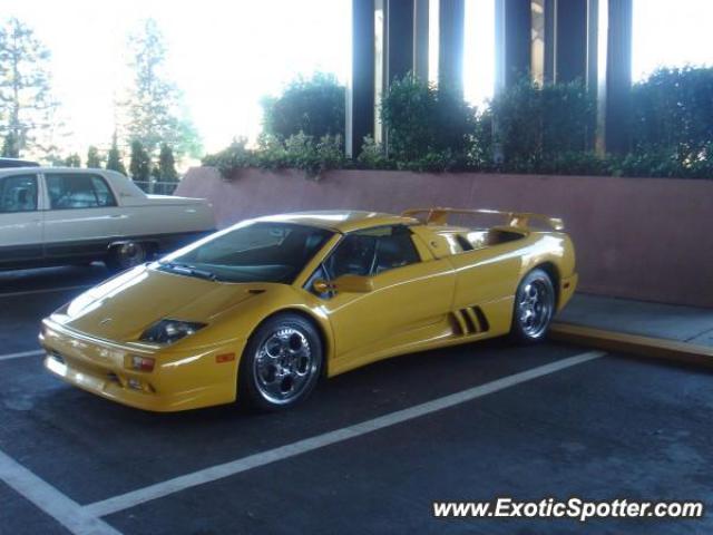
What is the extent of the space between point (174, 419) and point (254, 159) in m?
9.67

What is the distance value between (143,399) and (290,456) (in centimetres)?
98

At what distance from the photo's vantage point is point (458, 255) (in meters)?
6.55

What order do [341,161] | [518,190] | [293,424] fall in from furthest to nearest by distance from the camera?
[341,161] → [518,190] → [293,424]

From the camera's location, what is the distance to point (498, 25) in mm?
14203

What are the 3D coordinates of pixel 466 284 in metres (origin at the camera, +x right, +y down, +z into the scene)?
(0.87, 0.14, 6.47)

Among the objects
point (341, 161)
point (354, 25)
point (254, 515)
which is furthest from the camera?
point (354, 25)

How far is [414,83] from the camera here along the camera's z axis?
12406mm

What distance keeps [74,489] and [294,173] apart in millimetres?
9853

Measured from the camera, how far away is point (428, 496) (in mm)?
3996

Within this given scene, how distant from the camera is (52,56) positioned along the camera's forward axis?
47.8m

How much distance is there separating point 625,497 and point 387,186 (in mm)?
8242

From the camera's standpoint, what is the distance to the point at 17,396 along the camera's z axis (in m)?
5.57

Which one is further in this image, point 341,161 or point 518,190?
point 341,161

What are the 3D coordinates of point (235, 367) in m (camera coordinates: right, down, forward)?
(-0.74, 0.61, 4.95)

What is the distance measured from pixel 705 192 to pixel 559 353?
3055 millimetres

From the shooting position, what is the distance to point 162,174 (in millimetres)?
25344

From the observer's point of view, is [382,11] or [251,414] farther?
[382,11]

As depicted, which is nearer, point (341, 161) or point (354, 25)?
point (341, 161)

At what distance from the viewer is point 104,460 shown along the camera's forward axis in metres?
4.43

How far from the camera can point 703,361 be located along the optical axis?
6.55 m

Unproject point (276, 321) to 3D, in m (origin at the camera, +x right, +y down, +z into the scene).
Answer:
(-0.51, 0.34, 5.17)

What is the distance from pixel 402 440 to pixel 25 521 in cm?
209
